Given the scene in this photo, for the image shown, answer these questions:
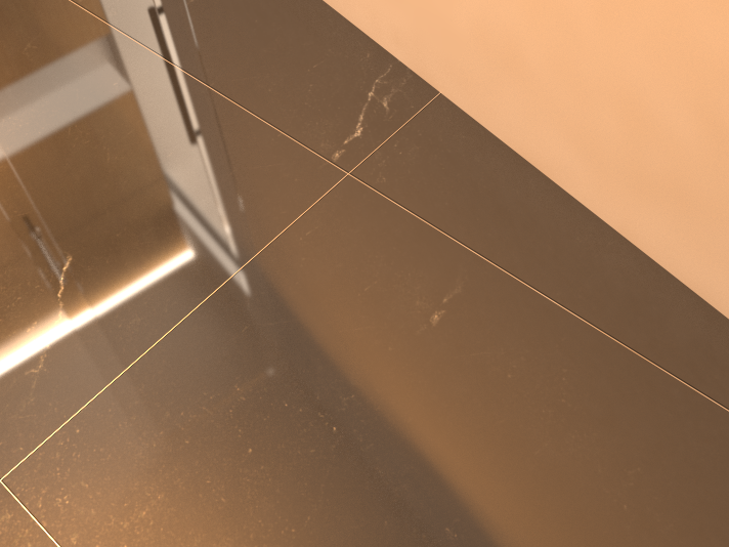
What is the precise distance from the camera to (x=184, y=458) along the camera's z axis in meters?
1.72

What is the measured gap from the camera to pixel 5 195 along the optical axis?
7.07ft

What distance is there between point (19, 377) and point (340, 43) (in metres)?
1.18

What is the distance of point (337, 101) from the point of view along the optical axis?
7.41ft

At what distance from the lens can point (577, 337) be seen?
1.82 meters

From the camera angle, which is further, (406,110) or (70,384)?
(406,110)

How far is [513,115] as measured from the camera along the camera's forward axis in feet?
6.70

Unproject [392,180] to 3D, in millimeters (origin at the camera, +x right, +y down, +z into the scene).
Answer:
(64, -213, 2093)

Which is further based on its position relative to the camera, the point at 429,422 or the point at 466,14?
the point at 466,14

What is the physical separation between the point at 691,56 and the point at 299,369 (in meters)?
0.91

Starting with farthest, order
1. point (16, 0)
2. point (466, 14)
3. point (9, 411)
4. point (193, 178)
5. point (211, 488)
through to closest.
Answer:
1. point (16, 0)
2. point (193, 178)
3. point (466, 14)
4. point (9, 411)
5. point (211, 488)

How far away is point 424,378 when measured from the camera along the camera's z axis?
1787mm

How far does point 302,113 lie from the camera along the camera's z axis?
2245mm

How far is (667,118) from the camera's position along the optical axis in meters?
1.65

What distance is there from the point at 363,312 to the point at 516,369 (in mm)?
330

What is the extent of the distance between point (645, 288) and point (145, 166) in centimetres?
118

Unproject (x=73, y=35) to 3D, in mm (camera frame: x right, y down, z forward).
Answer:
(-814, -666, 2494)

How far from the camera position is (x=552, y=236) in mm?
1970

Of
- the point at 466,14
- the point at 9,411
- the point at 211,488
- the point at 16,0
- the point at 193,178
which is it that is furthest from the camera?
the point at 16,0

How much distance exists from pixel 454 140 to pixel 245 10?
0.76m

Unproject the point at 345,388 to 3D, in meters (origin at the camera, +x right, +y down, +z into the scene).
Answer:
(-0.04, 0.23, 1.79)

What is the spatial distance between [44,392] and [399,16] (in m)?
1.20
